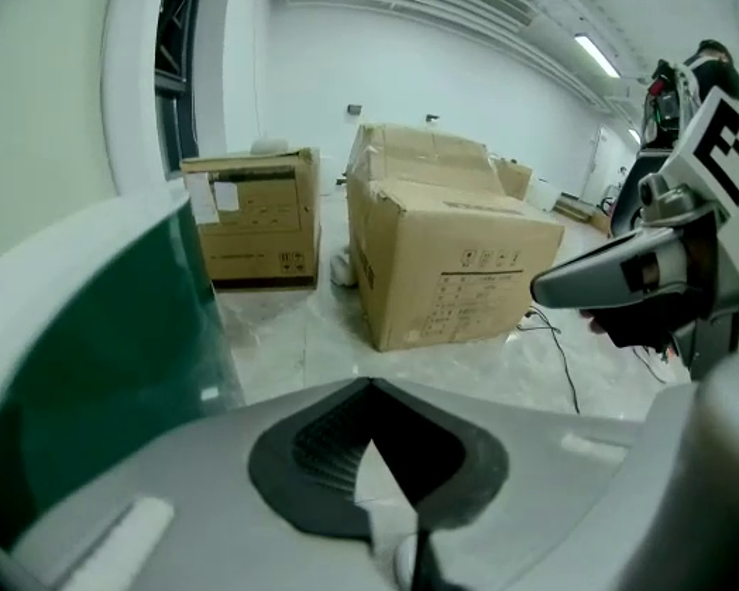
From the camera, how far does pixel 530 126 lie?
7.701 feet

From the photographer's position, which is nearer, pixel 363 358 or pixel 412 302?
pixel 412 302

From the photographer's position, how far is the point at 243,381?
53.2cm

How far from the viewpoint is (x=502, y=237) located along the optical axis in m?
0.452

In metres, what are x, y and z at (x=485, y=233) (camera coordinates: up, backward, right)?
(0.138, -0.439, 0.267)

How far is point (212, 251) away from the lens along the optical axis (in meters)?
0.687

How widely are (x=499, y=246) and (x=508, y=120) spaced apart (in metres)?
3.590

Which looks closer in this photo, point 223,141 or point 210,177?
point 210,177

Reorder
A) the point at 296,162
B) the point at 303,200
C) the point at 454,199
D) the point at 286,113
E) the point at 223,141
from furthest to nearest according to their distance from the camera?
the point at 286,113 → the point at 223,141 → the point at 303,200 → the point at 296,162 → the point at 454,199

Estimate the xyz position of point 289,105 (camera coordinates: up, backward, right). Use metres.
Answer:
(2.206, -1.832, -0.936)

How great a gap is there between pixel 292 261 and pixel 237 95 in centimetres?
151.9

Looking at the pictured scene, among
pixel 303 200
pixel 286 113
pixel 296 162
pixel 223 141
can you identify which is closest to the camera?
pixel 296 162

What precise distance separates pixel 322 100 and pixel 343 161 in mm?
798

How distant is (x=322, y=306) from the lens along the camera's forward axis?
80.4cm

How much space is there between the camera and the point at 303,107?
189.3 centimetres

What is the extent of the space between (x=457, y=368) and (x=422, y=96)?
3.109m

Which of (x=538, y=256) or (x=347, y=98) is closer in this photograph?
(x=538, y=256)

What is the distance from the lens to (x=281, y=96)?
1743mm

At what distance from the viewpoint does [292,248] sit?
0.746m

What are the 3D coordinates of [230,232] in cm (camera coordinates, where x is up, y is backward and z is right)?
(21.8, -65.3, -49.4)

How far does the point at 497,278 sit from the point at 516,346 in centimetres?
35.8

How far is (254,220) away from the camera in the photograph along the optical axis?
2.114 feet

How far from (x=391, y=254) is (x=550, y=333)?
827 millimetres
